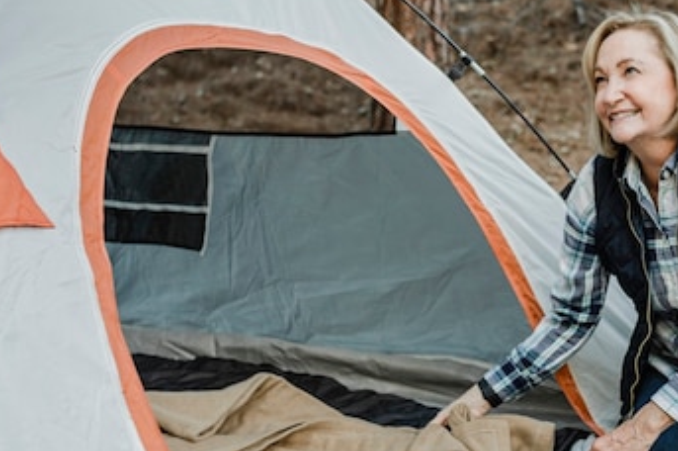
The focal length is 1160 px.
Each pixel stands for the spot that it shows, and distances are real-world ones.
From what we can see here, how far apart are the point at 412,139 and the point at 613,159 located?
1.17m

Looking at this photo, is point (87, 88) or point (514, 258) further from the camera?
point (514, 258)

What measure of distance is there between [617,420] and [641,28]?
38.4 inches

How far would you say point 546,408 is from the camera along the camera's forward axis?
9.87ft

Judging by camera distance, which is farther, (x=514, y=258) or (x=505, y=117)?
(x=505, y=117)

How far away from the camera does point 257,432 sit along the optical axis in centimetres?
282

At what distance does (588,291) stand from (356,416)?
82cm

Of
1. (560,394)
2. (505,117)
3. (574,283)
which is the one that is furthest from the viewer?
(505,117)

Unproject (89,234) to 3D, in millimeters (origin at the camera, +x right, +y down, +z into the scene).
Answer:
(-424, 16, 2005)

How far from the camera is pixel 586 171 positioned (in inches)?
98.0

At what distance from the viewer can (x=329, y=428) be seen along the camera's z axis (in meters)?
2.81

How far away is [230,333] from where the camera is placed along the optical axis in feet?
11.8

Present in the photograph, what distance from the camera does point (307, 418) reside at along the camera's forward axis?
2.87 m

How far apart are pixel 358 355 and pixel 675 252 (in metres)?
1.28

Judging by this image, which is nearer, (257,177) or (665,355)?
(665,355)

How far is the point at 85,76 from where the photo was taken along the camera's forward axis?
215cm

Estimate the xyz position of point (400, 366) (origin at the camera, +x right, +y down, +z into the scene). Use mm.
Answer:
(176, 406, 3308)

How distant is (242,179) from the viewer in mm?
3765

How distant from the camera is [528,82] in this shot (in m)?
6.13

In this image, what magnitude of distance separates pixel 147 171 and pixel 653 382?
6.14 feet

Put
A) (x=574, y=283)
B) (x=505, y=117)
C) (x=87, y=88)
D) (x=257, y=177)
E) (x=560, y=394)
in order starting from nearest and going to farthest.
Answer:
(x=87, y=88)
(x=574, y=283)
(x=560, y=394)
(x=257, y=177)
(x=505, y=117)

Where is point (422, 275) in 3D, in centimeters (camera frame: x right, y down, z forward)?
(26, 16, 356)

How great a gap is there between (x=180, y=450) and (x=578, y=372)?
0.95 metres
